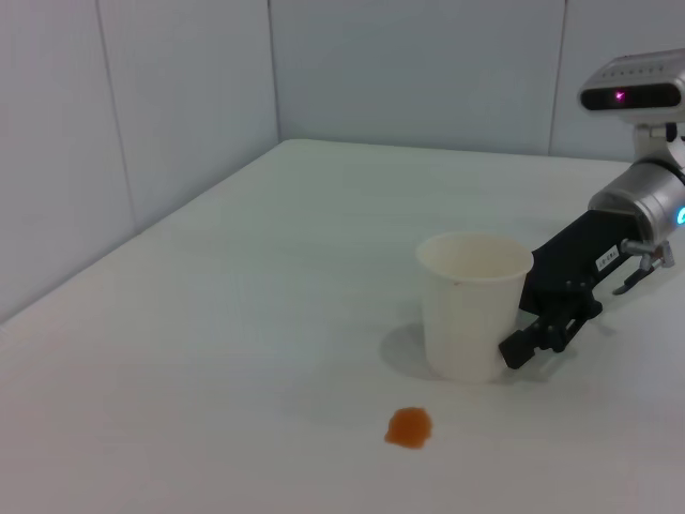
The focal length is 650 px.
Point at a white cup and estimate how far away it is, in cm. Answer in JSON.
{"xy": [471, 305], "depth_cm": 38.9}
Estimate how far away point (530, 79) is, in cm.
84.5
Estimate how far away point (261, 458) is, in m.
0.364
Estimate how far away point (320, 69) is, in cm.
91.5
